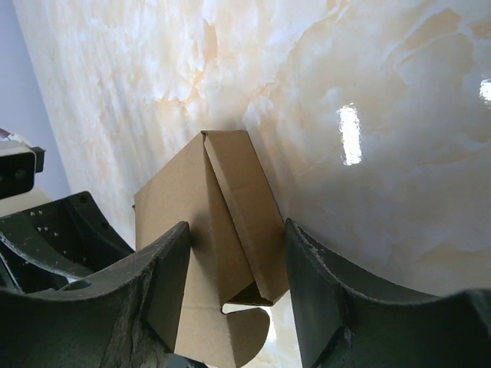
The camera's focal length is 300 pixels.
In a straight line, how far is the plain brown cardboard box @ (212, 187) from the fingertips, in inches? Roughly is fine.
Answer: 1 inch
